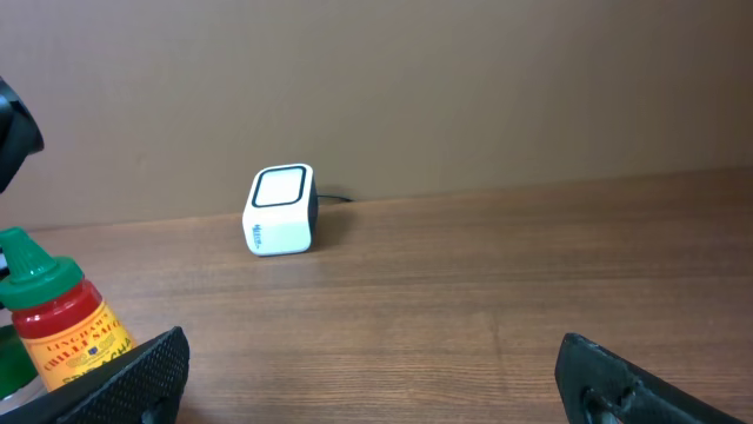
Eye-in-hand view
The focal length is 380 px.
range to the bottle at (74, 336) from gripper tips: 23.5 cm.
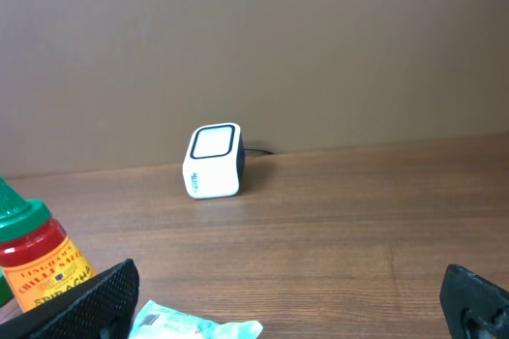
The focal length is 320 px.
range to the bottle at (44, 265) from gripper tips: 23.4 cm.
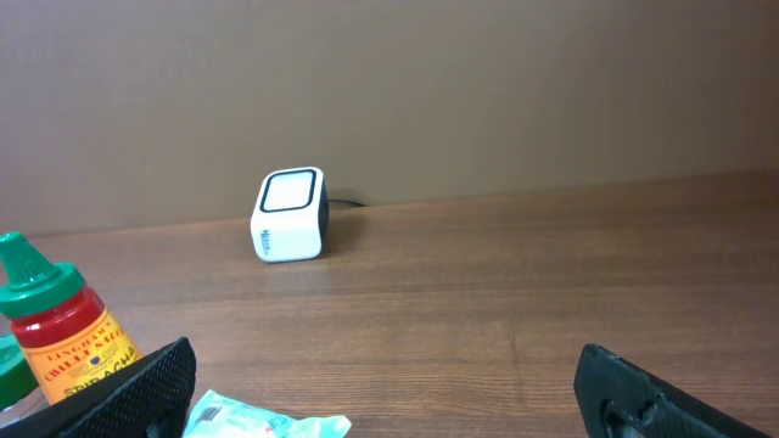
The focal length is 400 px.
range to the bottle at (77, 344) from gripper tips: 23.4 cm.
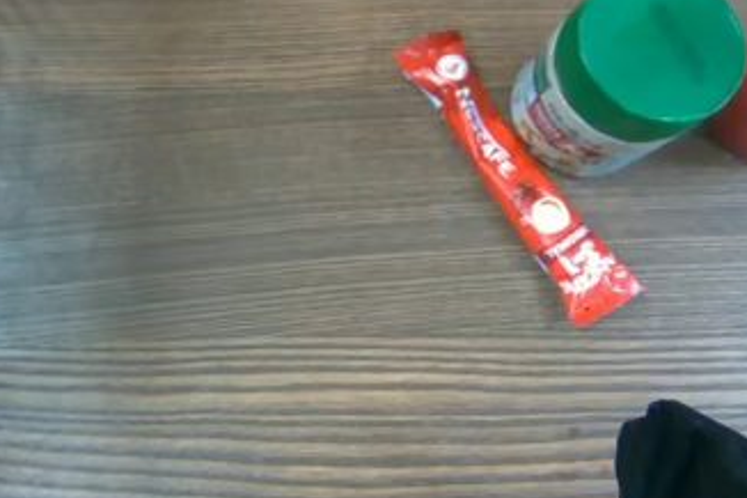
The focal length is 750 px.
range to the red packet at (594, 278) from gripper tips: 27.4 cm.
